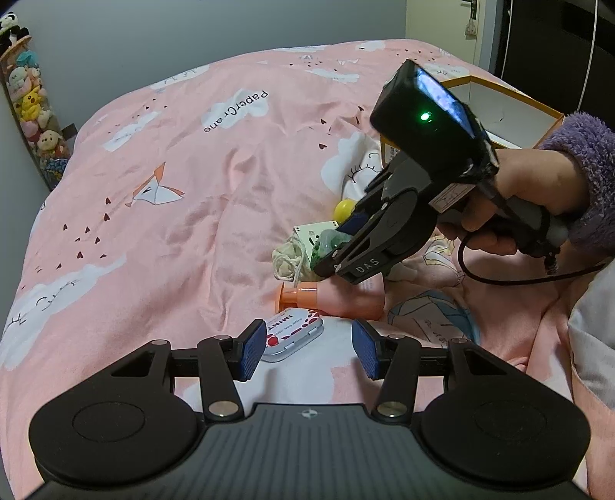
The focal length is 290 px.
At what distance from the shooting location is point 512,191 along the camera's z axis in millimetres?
140

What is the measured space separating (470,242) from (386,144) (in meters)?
0.250

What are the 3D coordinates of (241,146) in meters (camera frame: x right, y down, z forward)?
(-0.114, -0.189, 0.456)

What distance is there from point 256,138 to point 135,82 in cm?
172.2

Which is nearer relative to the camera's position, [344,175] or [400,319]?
[400,319]

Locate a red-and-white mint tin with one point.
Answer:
(294,332)

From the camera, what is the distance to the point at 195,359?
90mm

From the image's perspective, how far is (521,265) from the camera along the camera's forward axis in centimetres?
25.2

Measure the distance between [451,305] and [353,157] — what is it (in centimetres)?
26.0

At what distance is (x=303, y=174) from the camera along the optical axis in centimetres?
38.0

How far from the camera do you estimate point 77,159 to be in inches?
21.39

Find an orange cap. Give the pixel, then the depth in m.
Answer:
(307, 295), 0.257 m

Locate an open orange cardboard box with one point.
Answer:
[499,111]

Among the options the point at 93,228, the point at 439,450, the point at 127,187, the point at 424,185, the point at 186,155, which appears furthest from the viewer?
the point at 186,155

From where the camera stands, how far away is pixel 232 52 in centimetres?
163.2

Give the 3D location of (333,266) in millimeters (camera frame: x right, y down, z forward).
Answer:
(22, 7, 255)

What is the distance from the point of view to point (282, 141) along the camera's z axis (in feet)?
1.382

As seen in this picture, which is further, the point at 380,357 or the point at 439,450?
the point at 380,357

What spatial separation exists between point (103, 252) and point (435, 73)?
113.6 cm

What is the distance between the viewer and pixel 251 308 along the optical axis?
260mm
